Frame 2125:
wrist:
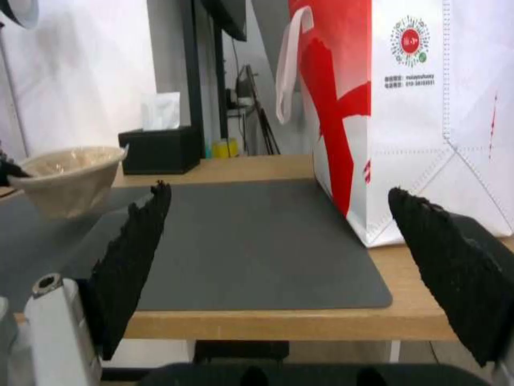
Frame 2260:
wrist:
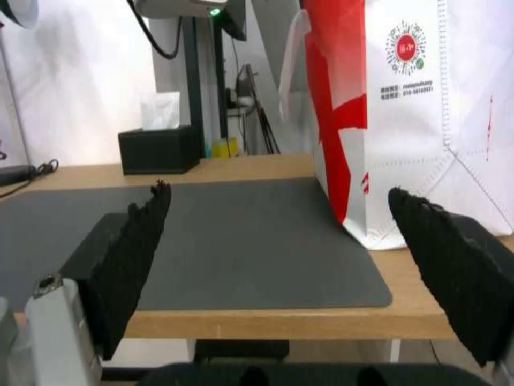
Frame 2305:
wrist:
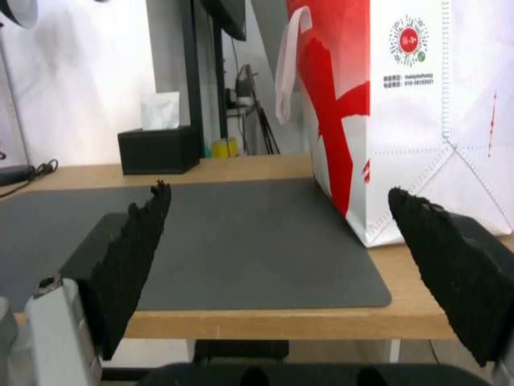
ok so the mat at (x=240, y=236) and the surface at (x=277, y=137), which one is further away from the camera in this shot The surface at (x=277, y=137)
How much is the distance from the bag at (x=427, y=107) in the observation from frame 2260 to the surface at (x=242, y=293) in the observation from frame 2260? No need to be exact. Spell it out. Twenty-nine centimetres
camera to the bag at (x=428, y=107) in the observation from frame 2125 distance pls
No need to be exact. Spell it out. Thirty-two centimetres
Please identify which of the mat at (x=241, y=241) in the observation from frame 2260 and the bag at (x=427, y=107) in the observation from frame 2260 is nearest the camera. The bag
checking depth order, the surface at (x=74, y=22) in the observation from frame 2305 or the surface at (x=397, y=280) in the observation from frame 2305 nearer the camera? The surface at (x=397, y=280) in the observation from frame 2305
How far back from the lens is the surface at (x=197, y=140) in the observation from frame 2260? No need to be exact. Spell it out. Eighty-six centimetres
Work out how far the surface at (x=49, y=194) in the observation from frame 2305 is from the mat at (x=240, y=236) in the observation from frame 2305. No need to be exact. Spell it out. Fifty-five centimetres
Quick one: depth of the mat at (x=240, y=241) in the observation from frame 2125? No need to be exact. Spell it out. Forty-one centimetres
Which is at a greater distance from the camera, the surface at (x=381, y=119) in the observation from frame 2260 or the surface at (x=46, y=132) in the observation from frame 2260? The surface at (x=46, y=132) in the observation from frame 2260
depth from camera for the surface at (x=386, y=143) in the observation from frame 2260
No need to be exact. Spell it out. Thirty-three centimetres
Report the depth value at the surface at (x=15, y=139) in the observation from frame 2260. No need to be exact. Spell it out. Ninety-six centimetres
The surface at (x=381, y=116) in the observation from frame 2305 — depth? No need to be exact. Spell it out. Thirty-two centimetres
